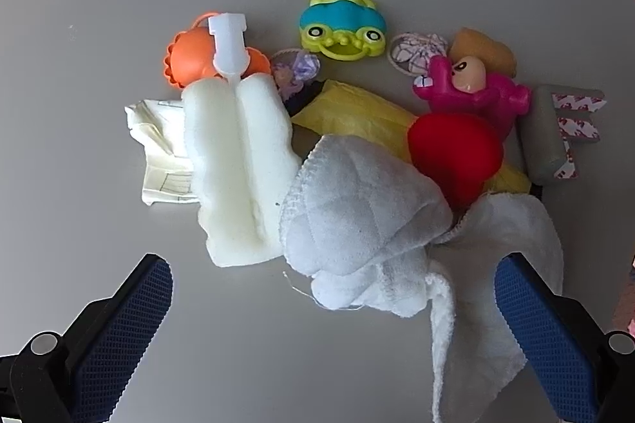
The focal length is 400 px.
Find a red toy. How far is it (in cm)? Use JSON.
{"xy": [456, 149], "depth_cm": 16.1}
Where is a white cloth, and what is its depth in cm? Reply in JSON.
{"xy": [364, 225], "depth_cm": 12.4}
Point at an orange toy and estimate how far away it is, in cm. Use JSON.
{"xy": [192, 50], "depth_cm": 20.8}
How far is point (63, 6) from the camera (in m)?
0.27
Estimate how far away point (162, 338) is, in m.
0.16
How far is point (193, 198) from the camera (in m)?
0.19
